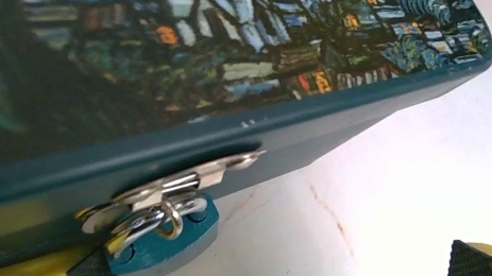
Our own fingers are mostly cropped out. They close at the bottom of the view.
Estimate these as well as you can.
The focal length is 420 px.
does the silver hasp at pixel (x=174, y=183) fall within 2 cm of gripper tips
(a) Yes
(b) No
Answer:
b
